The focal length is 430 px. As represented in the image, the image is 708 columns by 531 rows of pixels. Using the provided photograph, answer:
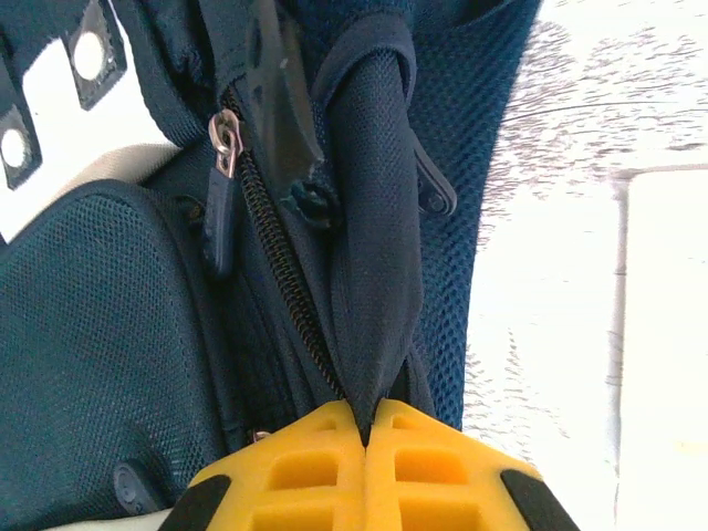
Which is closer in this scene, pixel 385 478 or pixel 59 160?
pixel 385 478

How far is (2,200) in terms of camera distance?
0.197 meters

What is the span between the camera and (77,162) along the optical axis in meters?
0.170

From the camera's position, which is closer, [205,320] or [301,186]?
[301,186]

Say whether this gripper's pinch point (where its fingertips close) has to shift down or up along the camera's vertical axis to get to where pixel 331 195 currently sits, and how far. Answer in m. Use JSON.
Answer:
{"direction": "up", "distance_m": 0.051}

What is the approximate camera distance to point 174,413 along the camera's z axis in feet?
0.449

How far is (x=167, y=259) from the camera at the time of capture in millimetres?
135

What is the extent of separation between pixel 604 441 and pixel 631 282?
59mm

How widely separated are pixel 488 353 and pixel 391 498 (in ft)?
0.402

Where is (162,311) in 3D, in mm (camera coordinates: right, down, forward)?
(-62, 14, 137)

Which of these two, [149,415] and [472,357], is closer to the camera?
[149,415]

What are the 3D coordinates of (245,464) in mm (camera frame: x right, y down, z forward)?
(-17, 31, 66)

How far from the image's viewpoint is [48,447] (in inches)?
6.56

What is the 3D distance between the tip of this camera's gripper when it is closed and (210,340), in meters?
0.064

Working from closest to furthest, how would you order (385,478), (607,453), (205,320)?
(385,478), (205,320), (607,453)

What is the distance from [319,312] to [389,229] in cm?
2.5

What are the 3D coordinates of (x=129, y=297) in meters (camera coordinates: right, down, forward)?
(-0.076, 0.010, 0.143)

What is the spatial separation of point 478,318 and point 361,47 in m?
0.111

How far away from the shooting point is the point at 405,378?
10.7 centimetres

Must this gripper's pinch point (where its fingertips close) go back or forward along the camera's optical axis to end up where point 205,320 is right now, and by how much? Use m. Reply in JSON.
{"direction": "forward", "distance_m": 0.042}

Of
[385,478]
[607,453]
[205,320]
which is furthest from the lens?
[607,453]

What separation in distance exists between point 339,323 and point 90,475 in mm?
129

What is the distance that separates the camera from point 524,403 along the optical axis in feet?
0.547

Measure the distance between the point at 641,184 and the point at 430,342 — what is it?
0.302 feet

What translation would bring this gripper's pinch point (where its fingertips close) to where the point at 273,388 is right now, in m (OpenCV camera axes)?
(-0.028, 0.004, 0.042)

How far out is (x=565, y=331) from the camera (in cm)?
16.0

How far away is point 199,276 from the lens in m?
0.139
